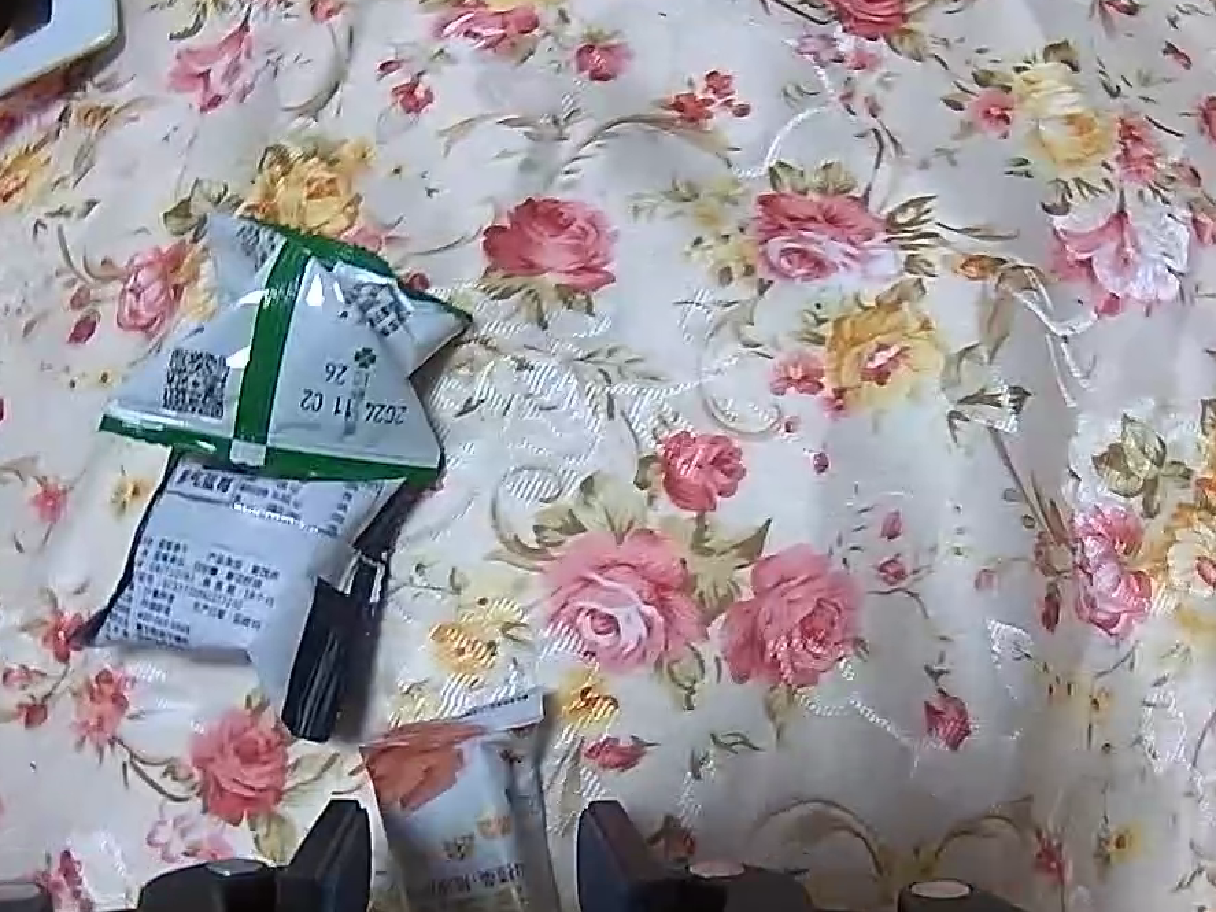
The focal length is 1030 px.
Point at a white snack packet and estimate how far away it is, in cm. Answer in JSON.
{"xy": [296, 383], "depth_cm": 18.2}
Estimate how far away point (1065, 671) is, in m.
0.163
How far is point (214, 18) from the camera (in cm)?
23.6
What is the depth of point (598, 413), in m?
0.195
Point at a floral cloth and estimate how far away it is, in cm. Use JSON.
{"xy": [989, 439], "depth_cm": 16.5}
